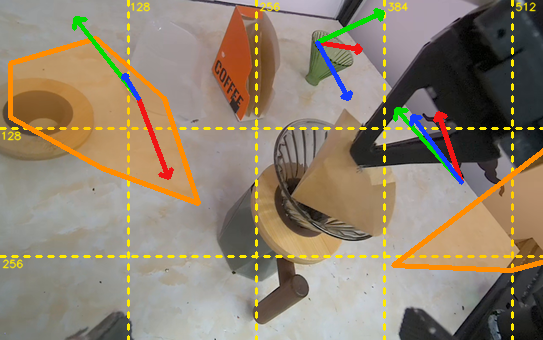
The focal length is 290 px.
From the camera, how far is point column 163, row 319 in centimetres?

Approx. 27.8 centimeters.

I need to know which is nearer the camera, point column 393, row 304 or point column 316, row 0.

Point column 393, row 304.

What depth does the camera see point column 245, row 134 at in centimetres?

Approx. 45.3 centimeters.

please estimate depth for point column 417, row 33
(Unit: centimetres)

Approx. 76.0 centimeters.

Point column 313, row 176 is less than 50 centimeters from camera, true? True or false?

True.

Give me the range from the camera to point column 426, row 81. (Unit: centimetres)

Approx. 15.7 centimeters.

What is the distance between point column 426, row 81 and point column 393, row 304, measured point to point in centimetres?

Approx. 34.2 centimeters.

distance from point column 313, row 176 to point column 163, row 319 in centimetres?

Approx. 19.8 centimeters.

